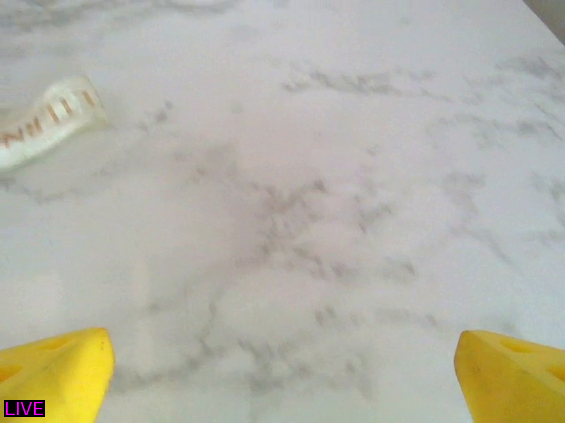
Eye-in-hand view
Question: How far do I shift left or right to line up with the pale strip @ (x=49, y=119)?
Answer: left: 11.1 cm

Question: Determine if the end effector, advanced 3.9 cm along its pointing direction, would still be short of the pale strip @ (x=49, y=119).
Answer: yes

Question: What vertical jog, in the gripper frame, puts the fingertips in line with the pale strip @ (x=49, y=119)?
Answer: up: 4.5 cm

